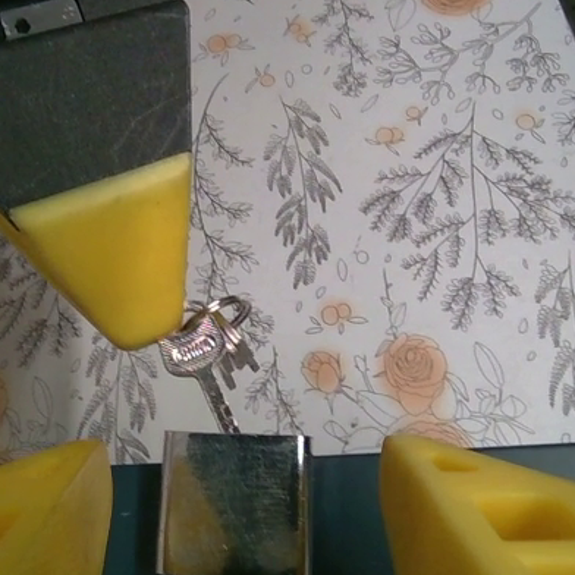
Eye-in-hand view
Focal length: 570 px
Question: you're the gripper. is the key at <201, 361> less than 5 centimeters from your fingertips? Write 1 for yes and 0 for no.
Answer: 1

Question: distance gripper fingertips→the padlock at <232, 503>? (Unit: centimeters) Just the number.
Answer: 1.3

